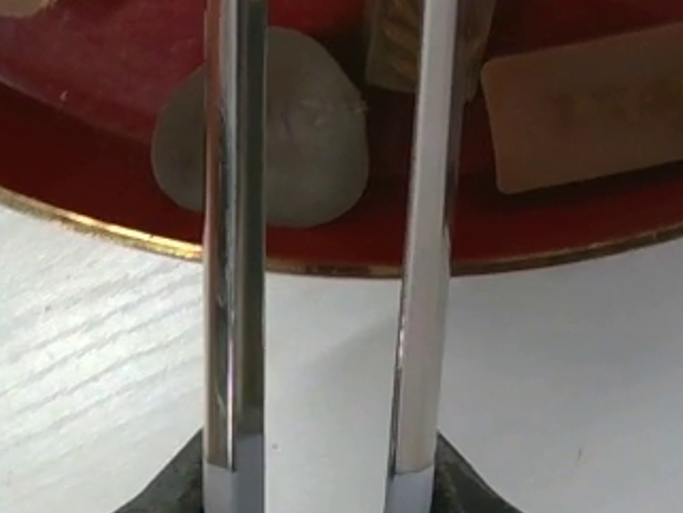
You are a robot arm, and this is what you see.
distance camera pixel [567, 145]
Give it in meters.

around 0.146 m

If I'm looking through this camera, how far away is pixel [373, 192]? Give it in meters.

around 0.153 m

How far back from the lens is pixel [624, 379]? Give it in meters.

around 0.179 m

Determine whether pixel [354, 284] is positioned at a distance of less than 0.36 m from the camera. Write 1 for yes and 0 for no.

1

Tell me the distance from the viewpoint to pixel [588, 379]. Give it in meters.

around 0.179 m

Roughly how far is pixel [547, 35] from pixel [373, 192] in the actual scene? Give it in meters.

around 0.039 m

What's the range from the camera to pixel [318, 350]? Give it in meters.

around 0.178 m

